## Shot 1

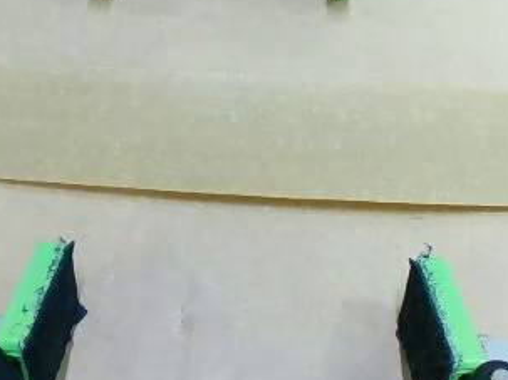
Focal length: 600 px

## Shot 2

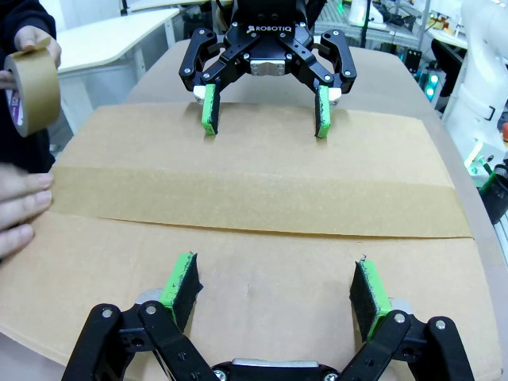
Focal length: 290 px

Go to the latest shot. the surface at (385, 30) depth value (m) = 1.418
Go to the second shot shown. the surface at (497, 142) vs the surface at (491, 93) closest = surface at (491, 93)
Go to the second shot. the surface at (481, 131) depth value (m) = 0.514
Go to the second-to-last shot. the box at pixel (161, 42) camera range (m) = 0.187
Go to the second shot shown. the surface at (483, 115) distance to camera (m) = 0.481
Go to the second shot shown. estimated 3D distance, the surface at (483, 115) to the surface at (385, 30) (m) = 1.302
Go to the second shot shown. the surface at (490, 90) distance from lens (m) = 0.432
